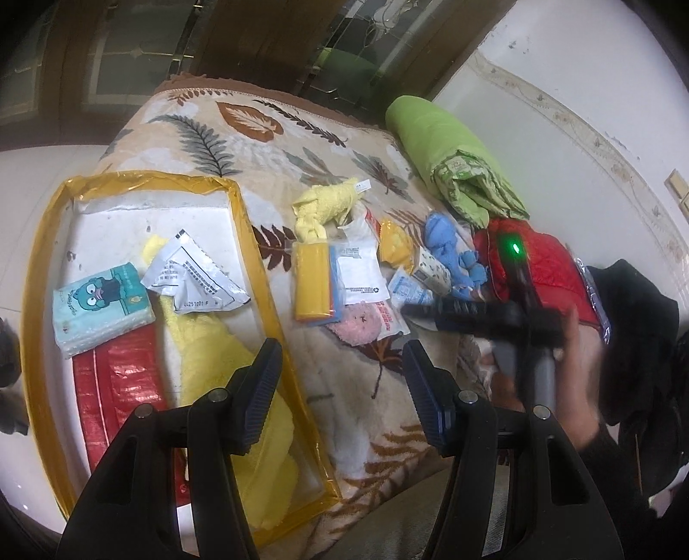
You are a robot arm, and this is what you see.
What depth would a depth sensor at the camera report for the surface at (384, 367)? 27.1 cm
how about the surface at (519, 231), is it farther than 30 cm from the camera yes
What is the Euclidean distance between the surface at (356, 138) and the surface at (384, 367)? 54.1 cm
